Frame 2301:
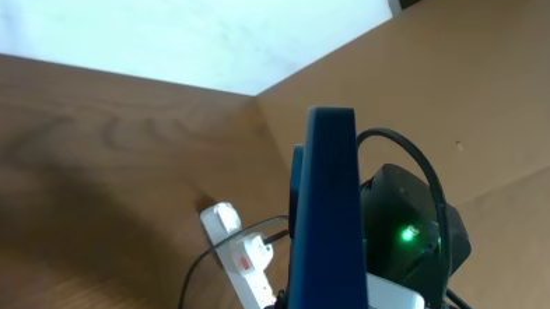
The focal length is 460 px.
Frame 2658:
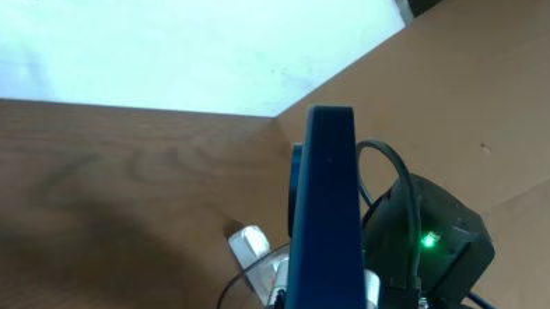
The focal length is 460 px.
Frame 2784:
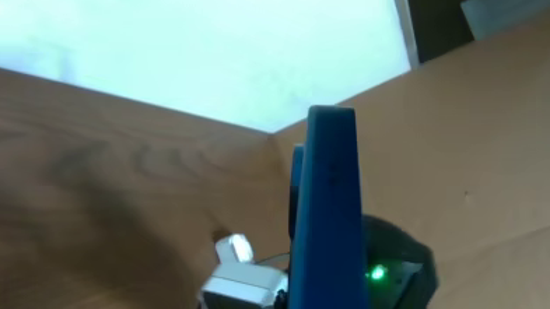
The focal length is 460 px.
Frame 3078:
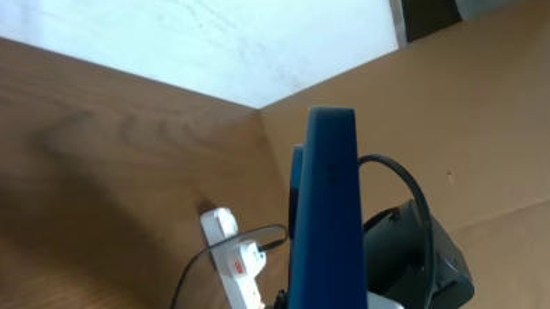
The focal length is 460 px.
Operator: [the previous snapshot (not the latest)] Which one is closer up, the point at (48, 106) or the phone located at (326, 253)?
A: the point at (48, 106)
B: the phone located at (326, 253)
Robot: B: the phone located at (326, 253)
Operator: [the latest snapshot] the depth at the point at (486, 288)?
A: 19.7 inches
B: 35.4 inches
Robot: B: 35.4 inches
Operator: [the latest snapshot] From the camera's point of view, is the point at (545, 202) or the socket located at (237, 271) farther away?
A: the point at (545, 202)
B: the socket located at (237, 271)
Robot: A: the point at (545, 202)
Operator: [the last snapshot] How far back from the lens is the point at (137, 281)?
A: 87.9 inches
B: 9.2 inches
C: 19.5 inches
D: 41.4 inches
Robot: C: 19.5 inches
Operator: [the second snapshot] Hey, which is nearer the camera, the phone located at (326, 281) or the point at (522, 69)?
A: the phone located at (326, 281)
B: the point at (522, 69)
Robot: A: the phone located at (326, 281)
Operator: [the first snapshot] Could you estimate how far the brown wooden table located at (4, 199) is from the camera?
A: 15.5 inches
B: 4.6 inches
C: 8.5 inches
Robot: A: 15.5 inches
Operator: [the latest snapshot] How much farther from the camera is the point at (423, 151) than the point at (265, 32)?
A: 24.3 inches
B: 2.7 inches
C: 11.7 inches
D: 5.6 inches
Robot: C: 11.7 inches
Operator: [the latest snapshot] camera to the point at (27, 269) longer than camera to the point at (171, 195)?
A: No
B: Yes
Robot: A: No
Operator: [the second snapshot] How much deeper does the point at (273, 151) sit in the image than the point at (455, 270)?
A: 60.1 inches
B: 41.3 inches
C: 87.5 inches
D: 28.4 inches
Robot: D: 28.4 inches
